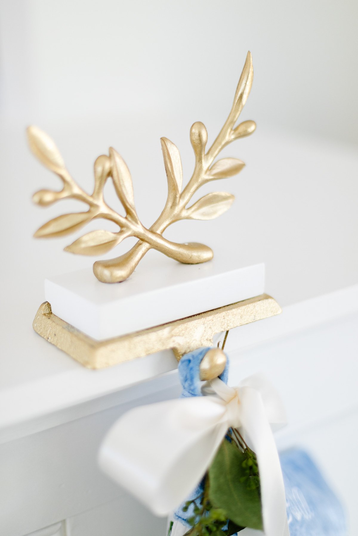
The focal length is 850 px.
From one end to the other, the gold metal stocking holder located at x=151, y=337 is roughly 15 centimetres.
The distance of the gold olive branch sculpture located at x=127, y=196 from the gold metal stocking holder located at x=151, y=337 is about 8 centimetres.
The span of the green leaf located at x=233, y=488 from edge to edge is 3 centimetres.
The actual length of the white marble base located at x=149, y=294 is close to 13 centimetres.
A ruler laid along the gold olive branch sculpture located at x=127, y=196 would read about 15 centimetres.
